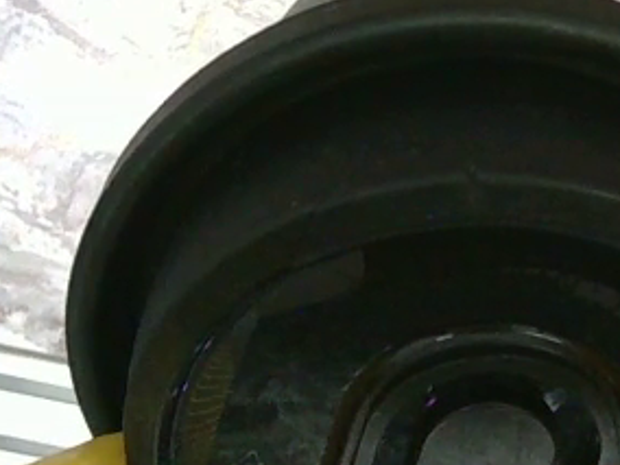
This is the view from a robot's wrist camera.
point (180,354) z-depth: 8.0cm.
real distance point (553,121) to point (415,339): 2.3cm.
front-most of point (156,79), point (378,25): Point (378,25).
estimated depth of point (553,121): 7.1cm.
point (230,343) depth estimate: 8.0cm.
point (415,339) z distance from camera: 7.7cm.
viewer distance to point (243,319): 7.8cm.
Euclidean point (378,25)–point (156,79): 21.7cm.
